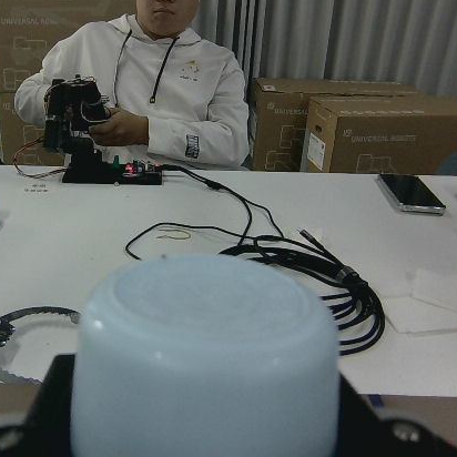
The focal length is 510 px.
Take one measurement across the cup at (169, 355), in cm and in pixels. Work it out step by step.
Real size ~ 5.7 cm
Edge pixels: (75, 355), (337, 355)
Apparent size = 337 - 75 = 262 px
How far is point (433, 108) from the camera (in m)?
2.582
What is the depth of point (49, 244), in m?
0.796
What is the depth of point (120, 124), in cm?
120.6
